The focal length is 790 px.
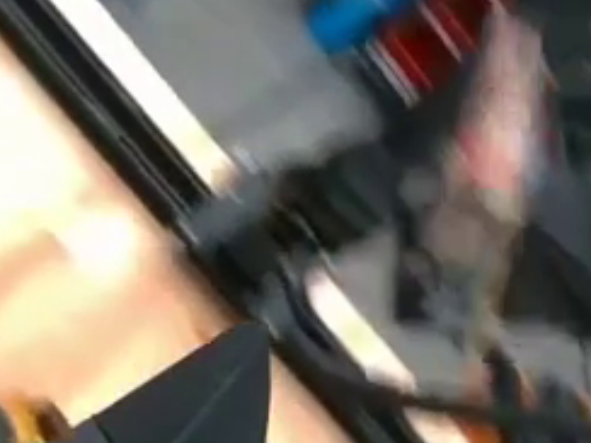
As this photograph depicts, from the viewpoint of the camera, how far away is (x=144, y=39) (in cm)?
285.7

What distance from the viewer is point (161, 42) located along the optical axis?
2.961m

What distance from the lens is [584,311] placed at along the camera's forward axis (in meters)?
0.265

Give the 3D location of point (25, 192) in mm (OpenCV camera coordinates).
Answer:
(-190, -21, 578)

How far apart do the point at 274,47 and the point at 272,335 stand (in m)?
3.348

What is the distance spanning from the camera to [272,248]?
2.219 ft

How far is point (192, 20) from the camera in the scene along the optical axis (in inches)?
130.31

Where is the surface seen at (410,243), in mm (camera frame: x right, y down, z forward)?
(51, 10, 343)

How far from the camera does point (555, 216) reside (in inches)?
9.56

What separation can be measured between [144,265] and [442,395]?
0.905 feet

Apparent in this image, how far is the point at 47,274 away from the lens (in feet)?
1.793

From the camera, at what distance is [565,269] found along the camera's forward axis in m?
0.247

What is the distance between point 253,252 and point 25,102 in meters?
0.217

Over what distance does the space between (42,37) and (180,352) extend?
0.299m

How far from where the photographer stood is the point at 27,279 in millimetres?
530

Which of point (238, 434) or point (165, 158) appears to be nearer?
point (238, 434)

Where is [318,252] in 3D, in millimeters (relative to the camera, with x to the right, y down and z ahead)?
(21, 27, 672)

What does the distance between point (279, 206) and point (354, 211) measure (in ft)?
0.216

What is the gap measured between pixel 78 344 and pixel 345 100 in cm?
379.2
